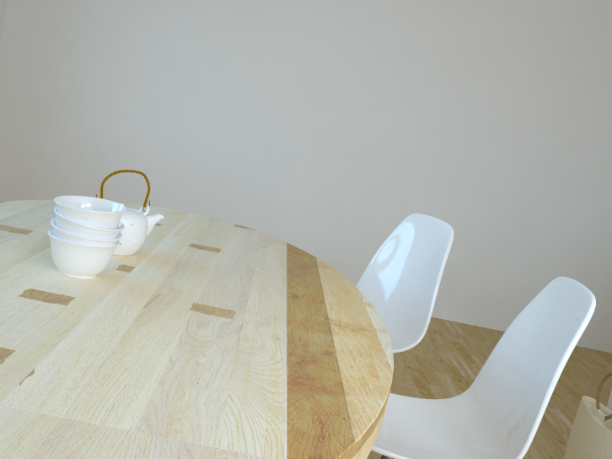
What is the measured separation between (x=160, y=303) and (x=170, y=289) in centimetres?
12

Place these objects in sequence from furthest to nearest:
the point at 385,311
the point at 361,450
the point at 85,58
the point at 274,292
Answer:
the point at 85,58, the point at 385,311, the point at 274,292, the point at 361,450

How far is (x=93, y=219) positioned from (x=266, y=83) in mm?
3546

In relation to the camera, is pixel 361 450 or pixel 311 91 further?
pixel 311 91

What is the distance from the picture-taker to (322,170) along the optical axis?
5022 mm

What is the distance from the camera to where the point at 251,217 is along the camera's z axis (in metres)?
5.06

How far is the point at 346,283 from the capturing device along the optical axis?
6.83 ft

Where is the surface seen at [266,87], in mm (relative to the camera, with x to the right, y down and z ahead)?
(-261, -943, 4927)

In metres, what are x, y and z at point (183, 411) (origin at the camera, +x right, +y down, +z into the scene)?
(-0.17, 0.25, 1.02)

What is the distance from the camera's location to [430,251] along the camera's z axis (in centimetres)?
264

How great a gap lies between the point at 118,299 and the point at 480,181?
3930 millimetres

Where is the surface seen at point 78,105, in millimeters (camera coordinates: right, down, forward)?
(-1516, -824, 4913)

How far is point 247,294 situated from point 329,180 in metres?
3.36

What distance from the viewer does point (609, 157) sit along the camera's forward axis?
199 inches

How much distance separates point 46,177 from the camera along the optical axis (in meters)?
4.98

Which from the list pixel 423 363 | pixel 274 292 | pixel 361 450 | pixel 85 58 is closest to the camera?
pixel 361 450

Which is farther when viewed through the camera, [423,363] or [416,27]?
[416,27]

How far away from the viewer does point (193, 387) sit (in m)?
1.11

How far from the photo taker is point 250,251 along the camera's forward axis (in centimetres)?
225

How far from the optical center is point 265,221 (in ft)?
16.6

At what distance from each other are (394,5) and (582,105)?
4.65ft

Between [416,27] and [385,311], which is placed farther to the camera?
[416,27]

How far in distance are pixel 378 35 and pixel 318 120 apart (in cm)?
68
